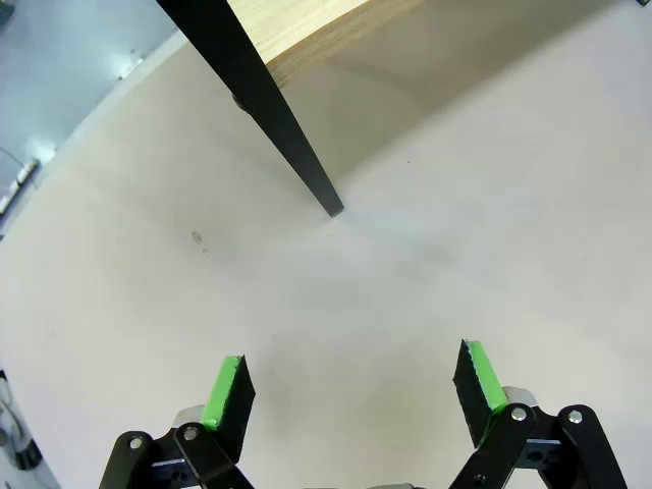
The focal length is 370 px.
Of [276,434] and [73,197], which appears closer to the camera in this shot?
[276,434]

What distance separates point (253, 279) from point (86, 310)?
0.16 meters

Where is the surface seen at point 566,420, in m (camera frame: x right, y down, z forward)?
(0.065, 0.046, 0.077)

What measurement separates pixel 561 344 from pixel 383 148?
185 millimetres

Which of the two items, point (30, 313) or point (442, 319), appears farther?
point (30, 313)

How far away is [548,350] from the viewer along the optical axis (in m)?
0.21

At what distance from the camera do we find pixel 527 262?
22.2 centimetres

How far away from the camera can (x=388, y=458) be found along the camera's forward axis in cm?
22.2

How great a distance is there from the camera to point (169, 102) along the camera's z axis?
0.914ft

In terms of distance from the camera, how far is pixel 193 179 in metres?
0.27

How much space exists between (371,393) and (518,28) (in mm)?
309

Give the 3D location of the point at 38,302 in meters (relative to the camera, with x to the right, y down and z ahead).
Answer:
(-0.284, 0.051, 0.283)

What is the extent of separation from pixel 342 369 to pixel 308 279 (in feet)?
0.21

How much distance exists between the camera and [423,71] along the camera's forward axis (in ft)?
0.81

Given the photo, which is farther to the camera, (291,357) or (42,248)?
(42,248)

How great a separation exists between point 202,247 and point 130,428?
0.17m

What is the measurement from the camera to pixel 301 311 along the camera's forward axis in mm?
243

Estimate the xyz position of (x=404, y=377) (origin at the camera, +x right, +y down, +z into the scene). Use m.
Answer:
(0.051, 0.083, 0.228)

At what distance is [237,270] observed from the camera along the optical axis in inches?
9.95

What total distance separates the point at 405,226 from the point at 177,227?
0.17 meters

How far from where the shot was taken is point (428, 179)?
0.24 meters
